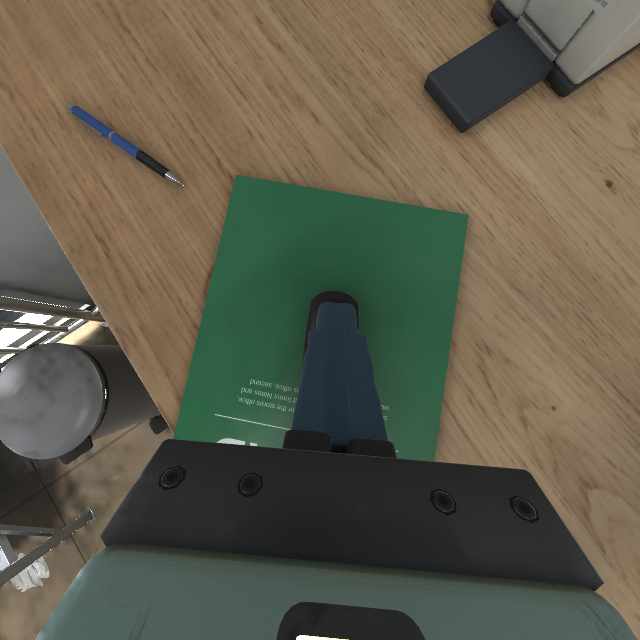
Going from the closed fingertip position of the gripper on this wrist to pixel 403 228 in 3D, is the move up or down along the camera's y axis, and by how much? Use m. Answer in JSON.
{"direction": "up", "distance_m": 0.077}

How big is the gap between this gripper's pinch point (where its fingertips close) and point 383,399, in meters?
0.098

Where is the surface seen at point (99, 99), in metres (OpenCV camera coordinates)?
(-0.214, -0.214, 0.266)

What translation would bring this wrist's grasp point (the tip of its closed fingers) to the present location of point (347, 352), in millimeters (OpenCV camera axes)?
(2, 16, -54)

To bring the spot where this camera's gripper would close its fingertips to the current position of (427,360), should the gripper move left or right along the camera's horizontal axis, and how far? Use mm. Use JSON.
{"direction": "right", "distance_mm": 79}

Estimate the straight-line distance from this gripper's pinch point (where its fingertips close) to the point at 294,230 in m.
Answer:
0.110

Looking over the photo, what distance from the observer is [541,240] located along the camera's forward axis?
246 millimetres

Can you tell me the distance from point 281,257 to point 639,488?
349 mm

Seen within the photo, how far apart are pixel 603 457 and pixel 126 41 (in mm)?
578

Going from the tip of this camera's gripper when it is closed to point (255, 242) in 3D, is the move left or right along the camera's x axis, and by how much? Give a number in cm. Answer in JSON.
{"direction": "left", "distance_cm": 6.6}

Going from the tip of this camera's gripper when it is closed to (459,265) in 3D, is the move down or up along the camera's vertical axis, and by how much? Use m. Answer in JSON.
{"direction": "up", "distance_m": 0.044}

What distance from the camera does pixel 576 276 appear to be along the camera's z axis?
0.242 meters

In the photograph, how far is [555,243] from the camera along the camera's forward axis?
0.804 feet

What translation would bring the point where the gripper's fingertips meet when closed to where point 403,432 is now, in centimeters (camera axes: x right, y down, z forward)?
(5.8, 9.4, 5.4)

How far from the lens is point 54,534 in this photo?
0.798m

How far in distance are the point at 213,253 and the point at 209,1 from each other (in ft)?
0.861

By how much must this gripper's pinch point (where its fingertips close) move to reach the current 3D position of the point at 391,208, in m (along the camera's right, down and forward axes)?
(0.053, -0.095, 0.074)

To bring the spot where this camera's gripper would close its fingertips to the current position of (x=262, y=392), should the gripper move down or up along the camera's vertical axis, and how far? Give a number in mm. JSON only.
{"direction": "down", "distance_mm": 63}

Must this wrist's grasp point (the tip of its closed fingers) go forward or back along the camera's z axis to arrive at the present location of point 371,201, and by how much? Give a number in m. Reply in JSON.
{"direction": "forward", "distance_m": 0.075}

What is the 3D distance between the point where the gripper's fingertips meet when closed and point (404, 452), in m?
0.134
